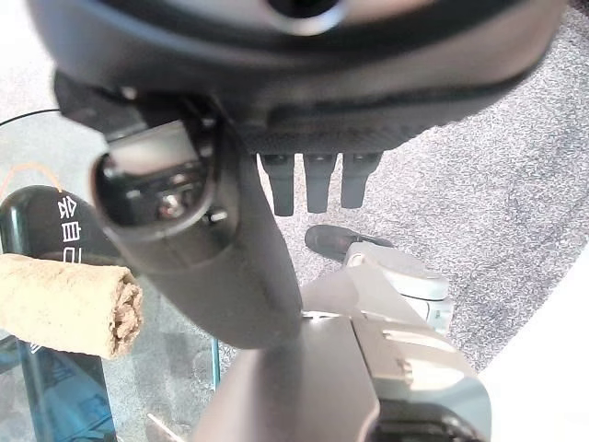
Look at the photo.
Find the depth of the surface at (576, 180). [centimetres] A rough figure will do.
54
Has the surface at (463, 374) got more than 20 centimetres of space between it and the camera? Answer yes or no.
No.
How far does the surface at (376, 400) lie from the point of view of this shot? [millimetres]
86
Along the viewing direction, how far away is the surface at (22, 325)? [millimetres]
298
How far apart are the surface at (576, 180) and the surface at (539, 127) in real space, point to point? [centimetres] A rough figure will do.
12
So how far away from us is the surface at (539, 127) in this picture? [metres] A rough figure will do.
0.55
